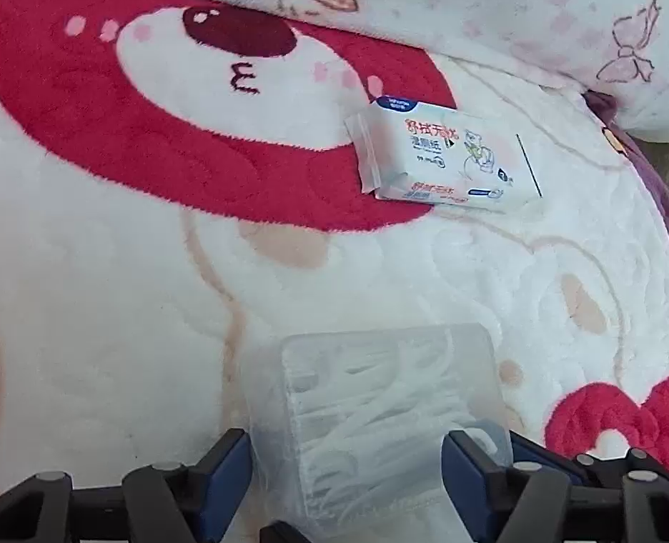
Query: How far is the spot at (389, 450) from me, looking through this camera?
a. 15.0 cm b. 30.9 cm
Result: a. 15.0 cm
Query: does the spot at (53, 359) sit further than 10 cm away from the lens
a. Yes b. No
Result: a. Yes
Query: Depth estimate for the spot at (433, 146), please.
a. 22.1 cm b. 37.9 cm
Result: a. 22.1 cm
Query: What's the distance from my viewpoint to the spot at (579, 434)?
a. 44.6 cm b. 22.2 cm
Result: b. 22.2 cm
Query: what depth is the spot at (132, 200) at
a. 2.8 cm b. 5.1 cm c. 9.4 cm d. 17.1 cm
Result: d. 17.1 cm
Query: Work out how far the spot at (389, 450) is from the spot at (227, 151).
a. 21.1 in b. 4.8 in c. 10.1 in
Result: b. 4.8 in
